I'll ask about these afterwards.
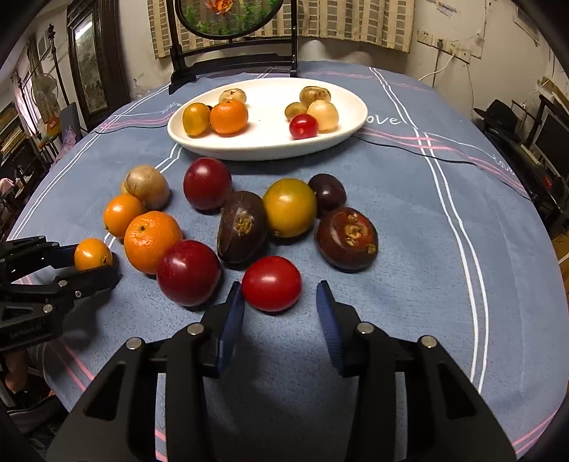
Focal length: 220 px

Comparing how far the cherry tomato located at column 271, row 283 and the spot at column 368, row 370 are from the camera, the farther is the cherry tomato located at column 271, row 283.
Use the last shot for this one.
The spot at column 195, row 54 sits 0.428 m from the camera.
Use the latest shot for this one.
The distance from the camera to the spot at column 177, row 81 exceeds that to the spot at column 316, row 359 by 0.367 m.
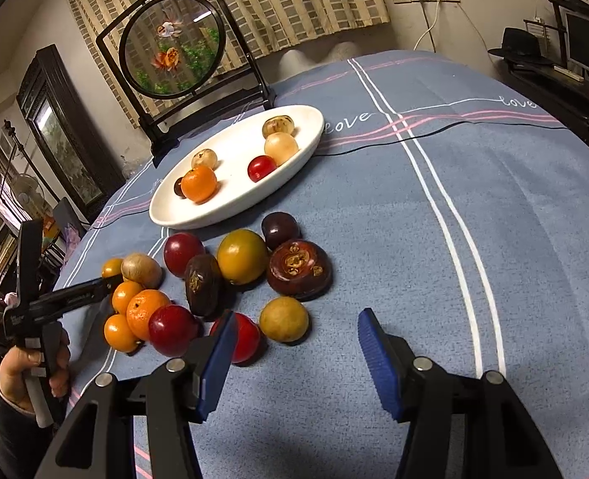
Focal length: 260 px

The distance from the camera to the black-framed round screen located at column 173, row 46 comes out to 0.448 m.
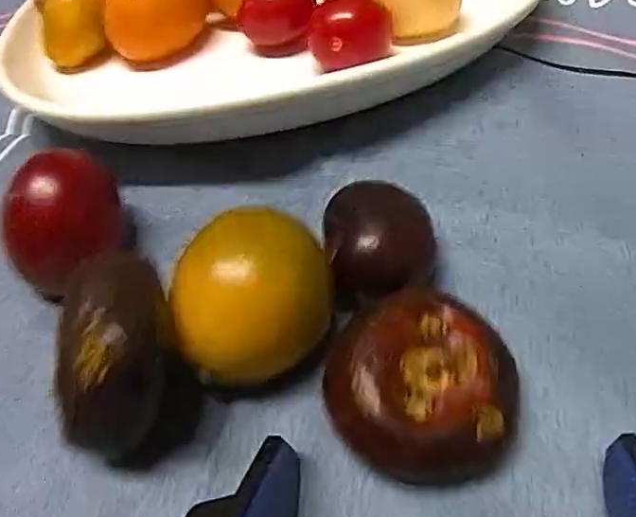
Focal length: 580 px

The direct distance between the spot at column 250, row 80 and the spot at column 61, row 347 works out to 0.141 m.
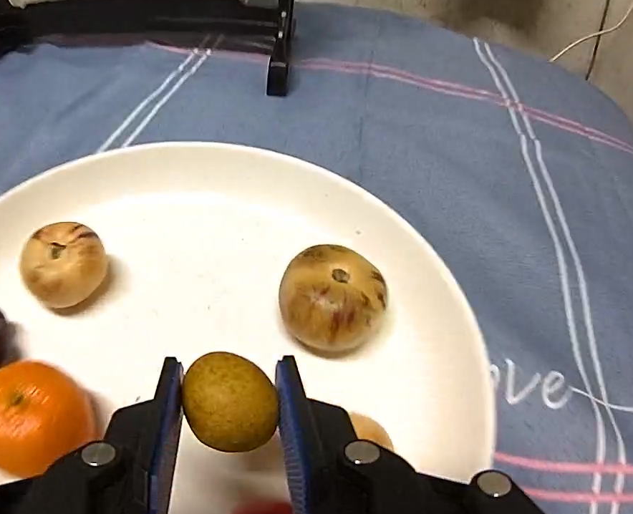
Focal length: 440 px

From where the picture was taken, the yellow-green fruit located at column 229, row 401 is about 0.104 m away.
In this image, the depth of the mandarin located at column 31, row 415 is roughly 0.112 m.
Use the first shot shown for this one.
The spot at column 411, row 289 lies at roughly 0.122 m from the camera.
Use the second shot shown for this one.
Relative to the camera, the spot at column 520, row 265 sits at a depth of 0.109 m.
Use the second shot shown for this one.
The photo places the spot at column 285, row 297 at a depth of 0.147 m.
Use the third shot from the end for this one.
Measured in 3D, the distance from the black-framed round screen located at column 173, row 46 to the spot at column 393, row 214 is 0.645 m.
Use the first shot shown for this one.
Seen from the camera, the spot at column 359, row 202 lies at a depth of 0.169 m.
